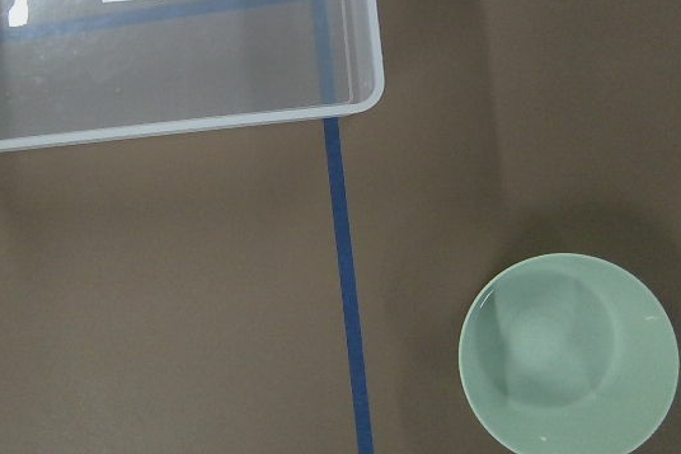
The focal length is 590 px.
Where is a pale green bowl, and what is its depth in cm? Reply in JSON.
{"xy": [571, 355], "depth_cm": 36.8}
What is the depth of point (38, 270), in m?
0.411
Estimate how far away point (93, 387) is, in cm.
40.3
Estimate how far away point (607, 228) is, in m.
0.369
